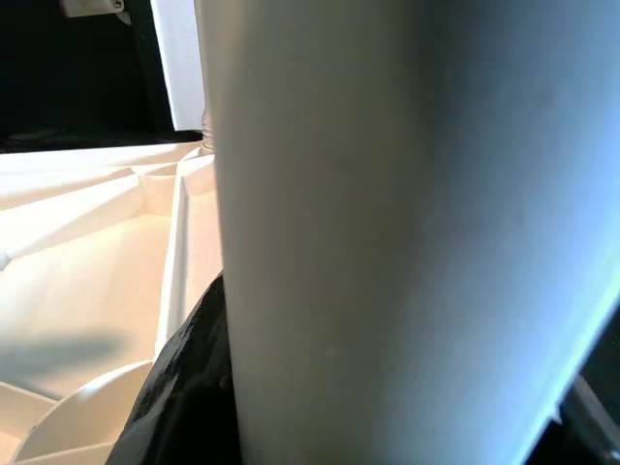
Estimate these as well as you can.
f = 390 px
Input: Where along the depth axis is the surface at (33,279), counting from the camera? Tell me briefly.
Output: The distance from the camera to the surface at (33,279) is 13.2 inches.
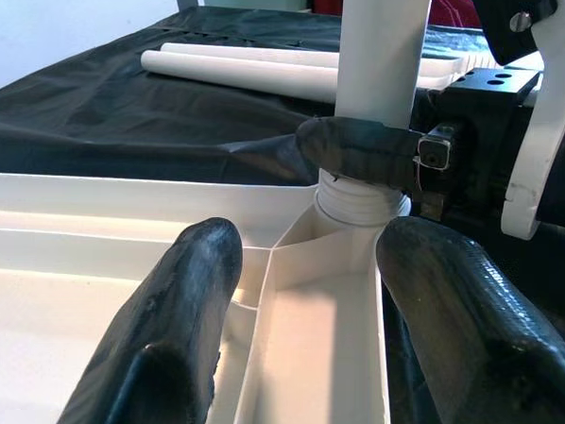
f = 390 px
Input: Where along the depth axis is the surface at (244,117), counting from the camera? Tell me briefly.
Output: The distance from the camera to the surface at (244,117) is 15.8 inches.
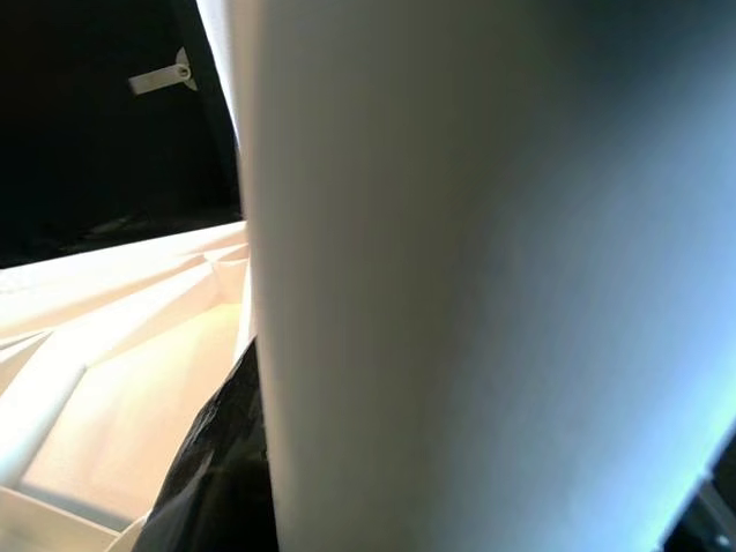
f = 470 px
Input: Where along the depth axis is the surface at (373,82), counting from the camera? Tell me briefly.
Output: The distance from the camera to the surface at (373,82) is 1.5 inches.
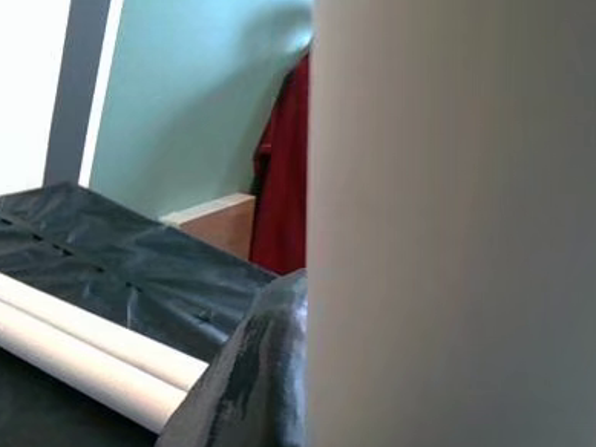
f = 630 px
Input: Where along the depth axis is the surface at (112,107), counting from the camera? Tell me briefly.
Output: The distance from the camera to the surface at (112,107) is 39.2 inches.
